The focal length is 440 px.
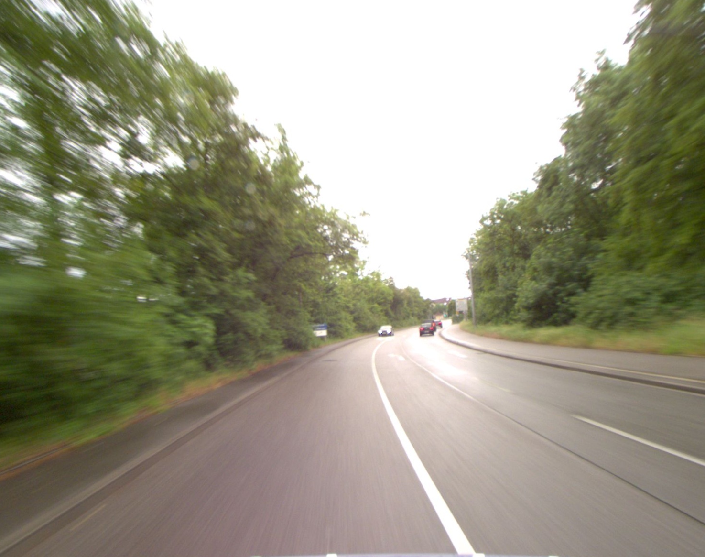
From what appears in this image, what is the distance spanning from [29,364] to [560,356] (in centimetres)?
1848

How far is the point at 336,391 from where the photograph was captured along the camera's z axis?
12366 mm

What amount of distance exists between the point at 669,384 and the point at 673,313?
335 inches

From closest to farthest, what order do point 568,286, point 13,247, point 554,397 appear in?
point 13,247 → point 554,397 → point 568,286

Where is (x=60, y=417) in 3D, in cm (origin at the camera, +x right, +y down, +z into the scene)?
(-522, 246, 727)

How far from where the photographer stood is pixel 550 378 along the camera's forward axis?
43.7 feet

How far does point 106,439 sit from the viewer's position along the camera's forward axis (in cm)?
613

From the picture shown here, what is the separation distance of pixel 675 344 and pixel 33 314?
16622 mm

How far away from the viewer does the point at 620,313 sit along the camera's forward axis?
18970 mm

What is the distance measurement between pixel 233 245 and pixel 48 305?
1088 cm

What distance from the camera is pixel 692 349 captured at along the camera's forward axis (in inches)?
527

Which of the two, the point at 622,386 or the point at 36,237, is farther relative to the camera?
the point at 622,386

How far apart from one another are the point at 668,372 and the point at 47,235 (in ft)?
46.3

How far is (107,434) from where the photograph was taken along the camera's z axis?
634 centimetres

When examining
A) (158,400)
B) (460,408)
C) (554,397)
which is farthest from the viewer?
(554,397)

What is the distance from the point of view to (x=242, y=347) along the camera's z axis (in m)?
17.5

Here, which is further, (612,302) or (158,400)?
(612,302)

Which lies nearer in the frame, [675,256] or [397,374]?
[397,374]

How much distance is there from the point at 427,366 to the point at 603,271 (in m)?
11.0

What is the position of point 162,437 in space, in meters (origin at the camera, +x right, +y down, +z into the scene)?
(-3.01, 2.50, 6.46)

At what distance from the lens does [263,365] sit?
694 inches

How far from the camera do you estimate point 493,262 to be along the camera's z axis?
5413 cm

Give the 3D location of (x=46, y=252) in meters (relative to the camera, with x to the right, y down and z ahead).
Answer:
(-4.31, -0.35, 6.02)
